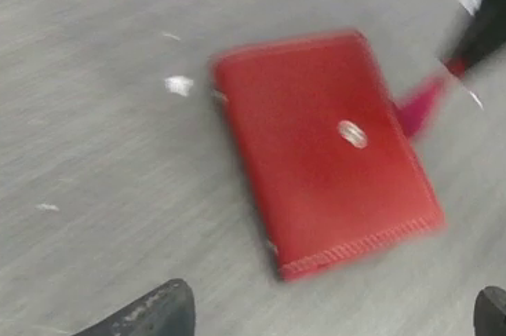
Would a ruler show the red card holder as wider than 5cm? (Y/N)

Y.

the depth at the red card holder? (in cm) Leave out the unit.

25.5

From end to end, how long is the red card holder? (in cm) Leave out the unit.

10.7

